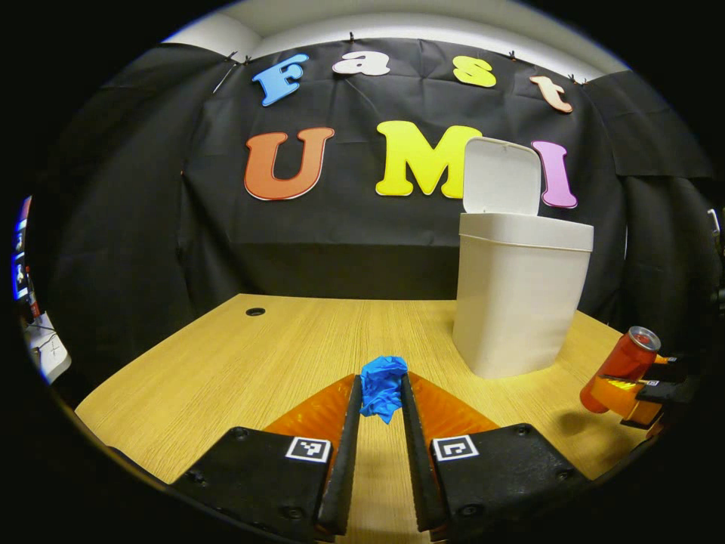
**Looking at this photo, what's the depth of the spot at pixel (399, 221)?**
about 656 mm

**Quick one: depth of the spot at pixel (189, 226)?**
about 649 mm

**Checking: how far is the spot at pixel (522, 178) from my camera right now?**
about 366 mm

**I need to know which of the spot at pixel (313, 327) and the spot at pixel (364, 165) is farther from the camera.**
the spot at pixel (364, 165)

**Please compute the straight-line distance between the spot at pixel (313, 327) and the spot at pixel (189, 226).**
about 598 mm

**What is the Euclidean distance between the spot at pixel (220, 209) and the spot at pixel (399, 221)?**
about 567 mm

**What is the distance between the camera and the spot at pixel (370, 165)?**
about 642 mm

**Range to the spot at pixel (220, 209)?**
about 659 mm

